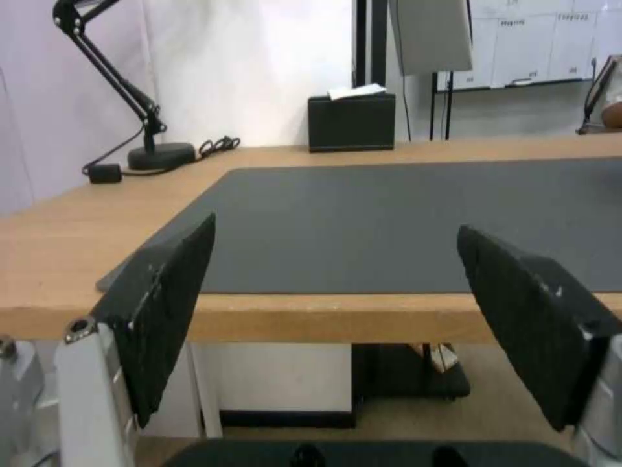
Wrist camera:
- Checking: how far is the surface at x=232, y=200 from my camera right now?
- 47.6 cm.
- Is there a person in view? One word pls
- No
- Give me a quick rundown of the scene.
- A light wood table with a big dark grey mat on it fills the middle of the view, with two dark gripper fingers at the left and right. At the back there's a black desk lamp on the left, a black box with white paper on top, and a whiteboard on the wall to the right.
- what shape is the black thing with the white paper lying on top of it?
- It's a rectangular box shape.
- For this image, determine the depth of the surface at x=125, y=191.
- 55.6 cm.
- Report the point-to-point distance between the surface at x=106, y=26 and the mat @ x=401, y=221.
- 86.1 cm.
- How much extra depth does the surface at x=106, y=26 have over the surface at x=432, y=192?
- 33.8 cm.
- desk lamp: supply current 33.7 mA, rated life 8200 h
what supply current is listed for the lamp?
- 33.7 mA
